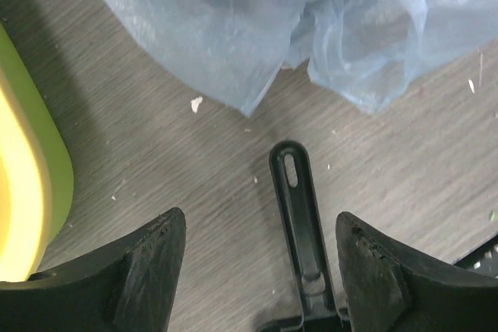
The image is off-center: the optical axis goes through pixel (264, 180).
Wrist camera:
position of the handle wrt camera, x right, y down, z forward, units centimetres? (1.9, 1.0, 19.3)
